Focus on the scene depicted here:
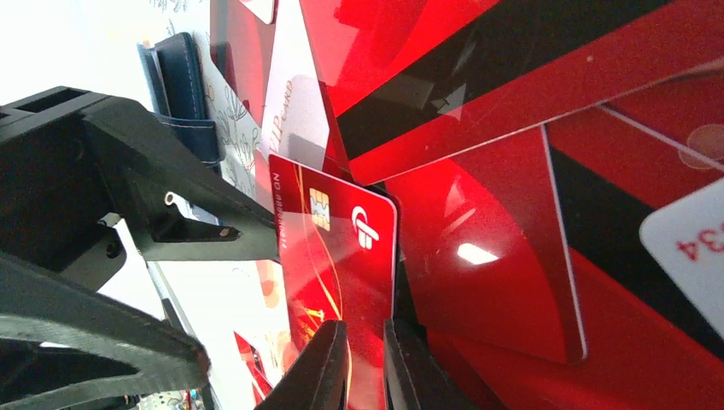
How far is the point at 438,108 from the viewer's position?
0.07 m

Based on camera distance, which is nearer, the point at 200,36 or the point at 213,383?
the point at 200,36

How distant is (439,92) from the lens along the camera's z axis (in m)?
0.07

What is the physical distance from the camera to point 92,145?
128 mm

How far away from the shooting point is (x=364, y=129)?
8.4cm

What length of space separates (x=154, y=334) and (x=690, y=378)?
0.322ft

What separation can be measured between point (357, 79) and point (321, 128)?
21mm

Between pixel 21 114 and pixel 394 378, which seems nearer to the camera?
pixel 394 378

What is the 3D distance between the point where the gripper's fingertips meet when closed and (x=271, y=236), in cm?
5.2

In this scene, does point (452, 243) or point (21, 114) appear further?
point (21, 114)

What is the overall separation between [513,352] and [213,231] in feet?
0.38

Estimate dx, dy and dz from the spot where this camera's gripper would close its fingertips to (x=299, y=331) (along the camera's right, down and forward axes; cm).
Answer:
(-2.6, 1.2, 4.2)

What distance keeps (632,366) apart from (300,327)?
4.19 inches

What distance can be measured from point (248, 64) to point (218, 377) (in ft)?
1.15

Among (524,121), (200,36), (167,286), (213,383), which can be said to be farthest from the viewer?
(167,286)

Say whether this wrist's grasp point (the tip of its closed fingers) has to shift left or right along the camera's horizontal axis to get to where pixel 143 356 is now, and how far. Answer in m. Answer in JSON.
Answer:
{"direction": "left", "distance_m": 0.053}

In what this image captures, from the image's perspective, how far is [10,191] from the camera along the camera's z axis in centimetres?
10.8

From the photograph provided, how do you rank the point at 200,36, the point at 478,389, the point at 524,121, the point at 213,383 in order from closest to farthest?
the point at 524,121
the point at 478,389
the point at 200,36
the point at 213,383

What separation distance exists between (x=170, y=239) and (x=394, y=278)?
10.5 centimetres

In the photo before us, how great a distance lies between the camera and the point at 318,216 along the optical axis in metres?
0.10

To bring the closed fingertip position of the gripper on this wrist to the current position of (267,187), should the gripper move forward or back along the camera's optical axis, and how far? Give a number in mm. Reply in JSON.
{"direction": "forward", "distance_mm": 49}

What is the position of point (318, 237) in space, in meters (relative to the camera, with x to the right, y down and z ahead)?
(-0.013, 0.008, 0.105)

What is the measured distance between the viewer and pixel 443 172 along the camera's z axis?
0.07 m

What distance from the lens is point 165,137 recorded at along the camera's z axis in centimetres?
12.9

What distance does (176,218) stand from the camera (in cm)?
15.6

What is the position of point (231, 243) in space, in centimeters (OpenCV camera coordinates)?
(-4.8, 1.3, 13.4)

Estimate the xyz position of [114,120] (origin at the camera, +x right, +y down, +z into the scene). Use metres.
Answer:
(-0.086, -0.030, 0.125)
